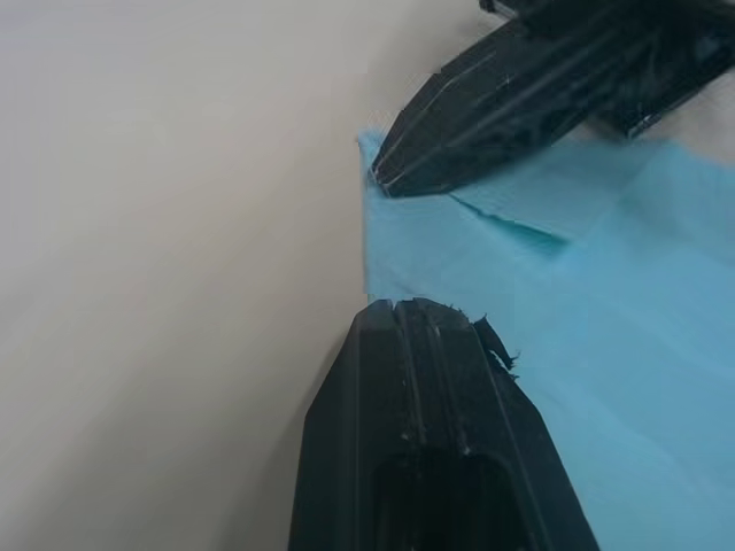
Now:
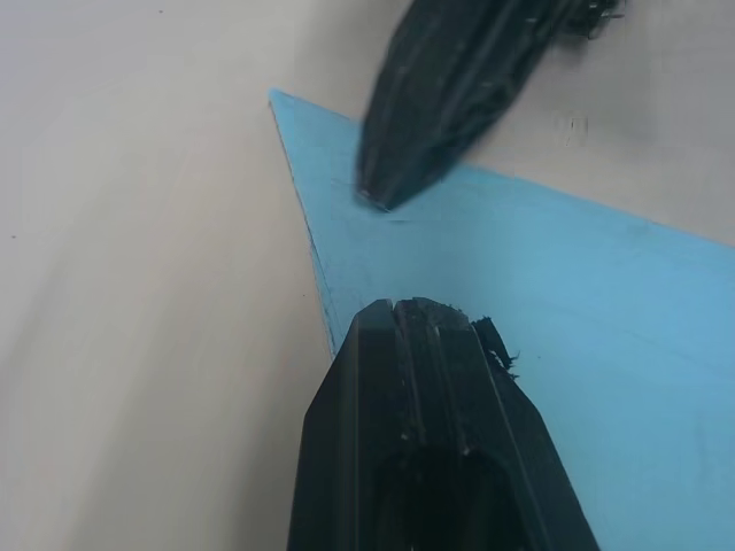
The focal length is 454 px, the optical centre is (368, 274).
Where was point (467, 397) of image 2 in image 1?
on the gripper
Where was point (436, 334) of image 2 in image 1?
on the gripper
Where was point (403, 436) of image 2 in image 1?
on the gripper
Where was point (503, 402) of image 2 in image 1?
on the gripper
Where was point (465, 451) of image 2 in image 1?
on the gripper
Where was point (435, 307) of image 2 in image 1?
on the gripper
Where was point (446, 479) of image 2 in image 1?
on the gripper
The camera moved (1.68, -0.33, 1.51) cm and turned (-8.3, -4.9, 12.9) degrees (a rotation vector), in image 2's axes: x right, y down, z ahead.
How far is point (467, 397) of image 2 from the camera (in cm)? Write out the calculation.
In image 1: it moves with the camera, so can't triangulate
Depth ≈ 6.2 cm
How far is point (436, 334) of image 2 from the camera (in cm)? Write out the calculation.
In image 1: it moves with the camera, so can't triangulate
Depth ≈ 7.0 cm
